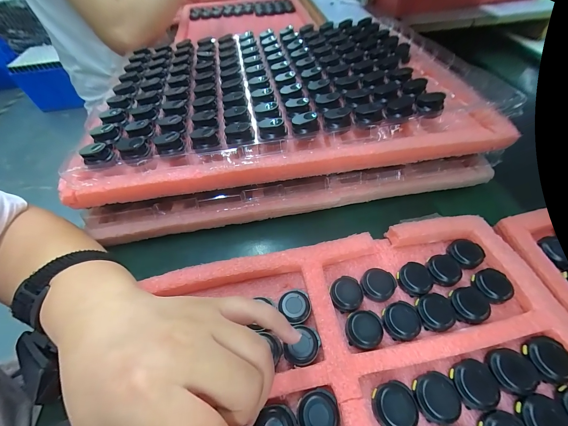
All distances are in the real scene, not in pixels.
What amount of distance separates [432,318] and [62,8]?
33.31 inches

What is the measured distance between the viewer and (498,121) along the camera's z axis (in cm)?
28.4

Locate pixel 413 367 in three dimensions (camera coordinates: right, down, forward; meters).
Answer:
(0.102, 0.122, 0.200)

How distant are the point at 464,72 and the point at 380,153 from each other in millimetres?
199

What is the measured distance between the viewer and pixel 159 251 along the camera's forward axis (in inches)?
11.62

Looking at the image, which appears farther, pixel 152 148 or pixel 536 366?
pixel 152 148

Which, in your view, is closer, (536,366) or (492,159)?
(536,366)

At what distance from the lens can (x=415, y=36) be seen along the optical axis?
1.360 ft

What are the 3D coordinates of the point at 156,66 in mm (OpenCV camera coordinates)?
(-210, -240, 417)

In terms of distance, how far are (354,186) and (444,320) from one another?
0.522ft

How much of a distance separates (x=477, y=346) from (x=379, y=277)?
3.34 inches

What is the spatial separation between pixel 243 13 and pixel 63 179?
2.662 ft

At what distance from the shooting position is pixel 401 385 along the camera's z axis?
187 millimetres

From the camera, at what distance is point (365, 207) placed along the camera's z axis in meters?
0.322

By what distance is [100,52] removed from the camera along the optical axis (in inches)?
23.31

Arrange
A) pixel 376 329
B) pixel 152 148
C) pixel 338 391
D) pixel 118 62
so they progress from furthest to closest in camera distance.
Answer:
pixel 118 62 → pixel 152 148 → pixel 376 329 → pixel 338 391

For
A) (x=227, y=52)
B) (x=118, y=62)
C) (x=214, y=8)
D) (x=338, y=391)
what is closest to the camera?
(x=338, y=391)

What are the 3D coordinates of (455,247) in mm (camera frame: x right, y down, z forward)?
(169, 35, 250)

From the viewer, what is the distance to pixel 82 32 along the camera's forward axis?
0.561m

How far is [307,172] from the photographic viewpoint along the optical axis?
278 mm

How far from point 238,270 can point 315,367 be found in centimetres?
10.4

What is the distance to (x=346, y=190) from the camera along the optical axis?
0.987 ft

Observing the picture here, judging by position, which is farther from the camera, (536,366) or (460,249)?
(460,249)
